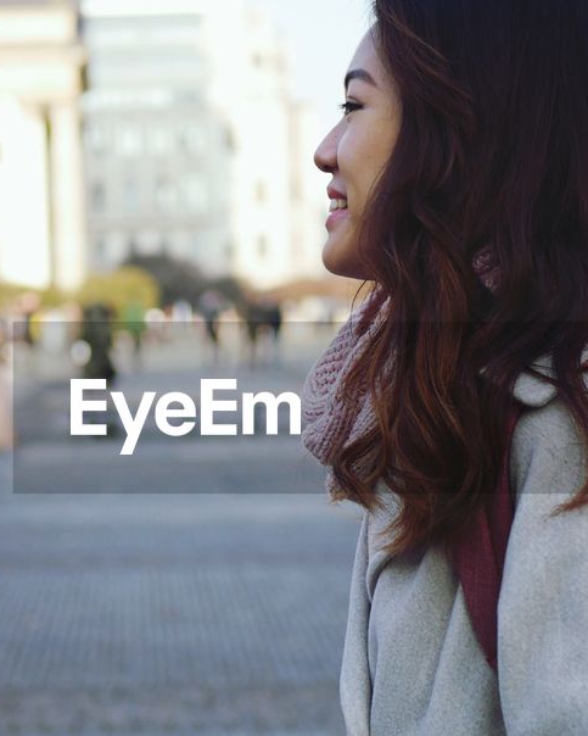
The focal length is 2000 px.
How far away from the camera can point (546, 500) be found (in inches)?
65.4

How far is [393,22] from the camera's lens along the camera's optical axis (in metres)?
1.83

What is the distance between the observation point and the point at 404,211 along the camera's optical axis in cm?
178

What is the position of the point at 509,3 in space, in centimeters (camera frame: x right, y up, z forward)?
(19, 33, 181)

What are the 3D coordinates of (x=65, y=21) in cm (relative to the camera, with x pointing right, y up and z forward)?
(-848, 1283, 7395)

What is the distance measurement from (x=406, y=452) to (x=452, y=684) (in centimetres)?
21

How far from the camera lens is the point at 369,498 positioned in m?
1.80

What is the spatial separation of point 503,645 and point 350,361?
0.32 metres

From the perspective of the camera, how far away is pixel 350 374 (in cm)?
183

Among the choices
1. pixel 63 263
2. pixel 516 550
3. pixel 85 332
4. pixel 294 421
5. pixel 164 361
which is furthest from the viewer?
pixel 63 263

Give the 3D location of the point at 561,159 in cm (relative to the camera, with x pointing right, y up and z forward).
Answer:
(23, 18, 177)

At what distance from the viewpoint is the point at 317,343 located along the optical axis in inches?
2061

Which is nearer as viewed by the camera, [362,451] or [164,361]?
[362,451]

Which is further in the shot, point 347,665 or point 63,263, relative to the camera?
point 63,263

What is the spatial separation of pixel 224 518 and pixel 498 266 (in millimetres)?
13419

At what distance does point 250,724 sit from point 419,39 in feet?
19.3

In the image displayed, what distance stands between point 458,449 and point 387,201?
0.78 ft

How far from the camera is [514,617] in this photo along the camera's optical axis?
1662mm

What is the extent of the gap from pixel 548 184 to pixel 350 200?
200mm

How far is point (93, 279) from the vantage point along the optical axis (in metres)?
66.1

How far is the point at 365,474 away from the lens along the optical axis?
1796 mm

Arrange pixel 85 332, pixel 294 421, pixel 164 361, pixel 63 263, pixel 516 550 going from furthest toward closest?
1. pixel 63 263
2. pixel 164 361
3. pixel 85 332
4. pixel 294 421
5. pixel 516 550

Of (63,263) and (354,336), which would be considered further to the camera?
(63,263)
